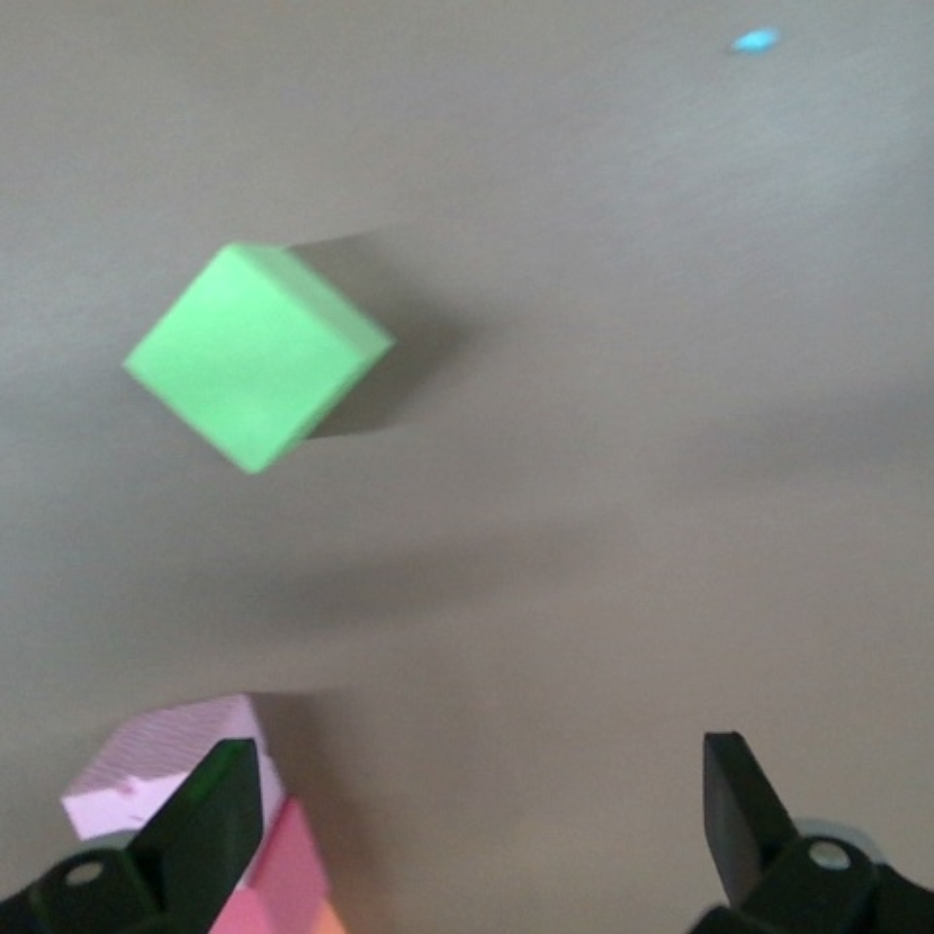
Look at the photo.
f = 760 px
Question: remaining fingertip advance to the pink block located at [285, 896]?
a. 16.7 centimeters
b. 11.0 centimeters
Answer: a

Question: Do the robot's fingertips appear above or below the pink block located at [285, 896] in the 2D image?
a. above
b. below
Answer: a

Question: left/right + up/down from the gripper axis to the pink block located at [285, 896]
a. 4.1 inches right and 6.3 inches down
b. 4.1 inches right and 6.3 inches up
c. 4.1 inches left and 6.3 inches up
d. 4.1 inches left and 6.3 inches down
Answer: d

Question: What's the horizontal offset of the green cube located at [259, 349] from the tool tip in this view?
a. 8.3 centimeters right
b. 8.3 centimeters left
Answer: b

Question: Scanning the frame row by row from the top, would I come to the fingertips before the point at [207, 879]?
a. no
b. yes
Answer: b

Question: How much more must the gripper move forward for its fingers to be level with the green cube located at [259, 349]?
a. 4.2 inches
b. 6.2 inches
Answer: a

